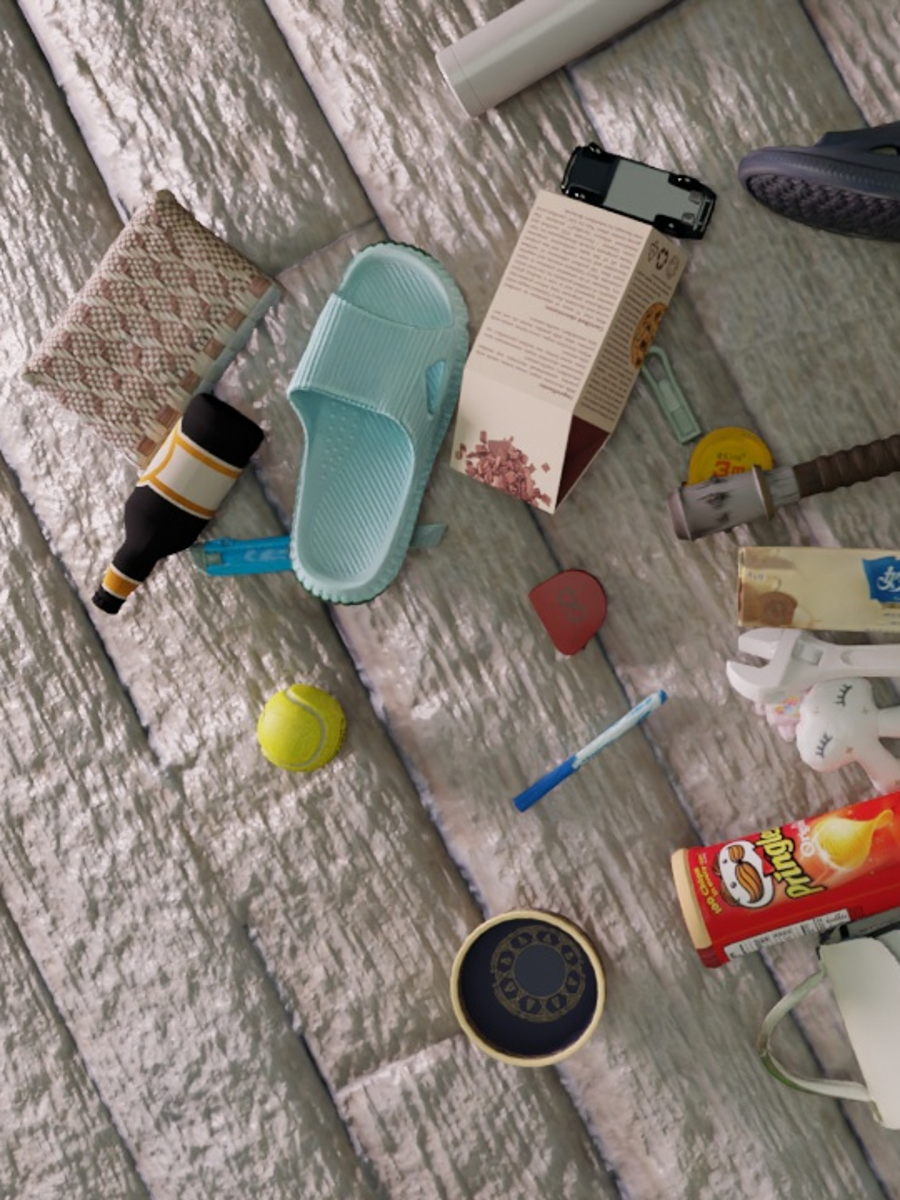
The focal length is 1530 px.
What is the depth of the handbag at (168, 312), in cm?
116.8
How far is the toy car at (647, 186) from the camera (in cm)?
111.3
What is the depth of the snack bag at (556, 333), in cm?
109.4
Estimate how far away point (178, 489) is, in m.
1.132
